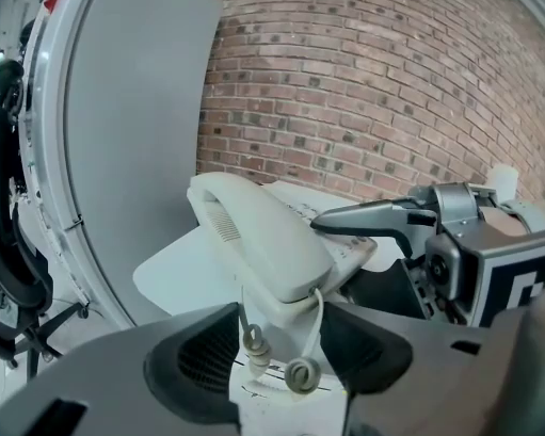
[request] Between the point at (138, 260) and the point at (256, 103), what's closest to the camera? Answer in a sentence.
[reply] Out of the point at (138, 260) and the point at (256, 103), closest to the camera is the point at (138, 260).
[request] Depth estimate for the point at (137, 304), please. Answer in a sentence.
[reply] From where the picture was taken, the point at (137, 304) is about 46 cm away.
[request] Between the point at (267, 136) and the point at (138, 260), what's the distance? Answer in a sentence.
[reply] The direct distance between the point at (267, 136) and the point at (138, 260) works out to 66 cm.
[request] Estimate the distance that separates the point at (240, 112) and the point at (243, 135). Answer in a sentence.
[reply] Measured in 3D, the distance from the point at (240, 112) to the point at (243, 135) is 10 cm.
